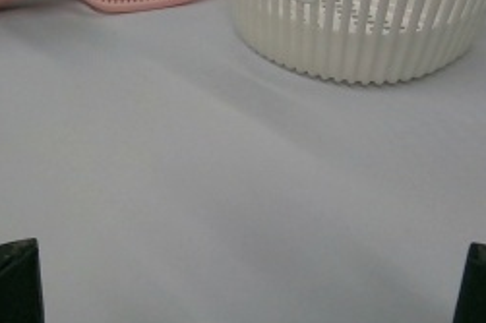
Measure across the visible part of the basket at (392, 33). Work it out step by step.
Physical size ≈ 12.7 cm
Edges: (241, 35), (475, 35)
Apparent size = 475 − 241 = 234 px
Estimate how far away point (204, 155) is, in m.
0.21
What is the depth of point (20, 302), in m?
0.08
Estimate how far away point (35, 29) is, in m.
0.32
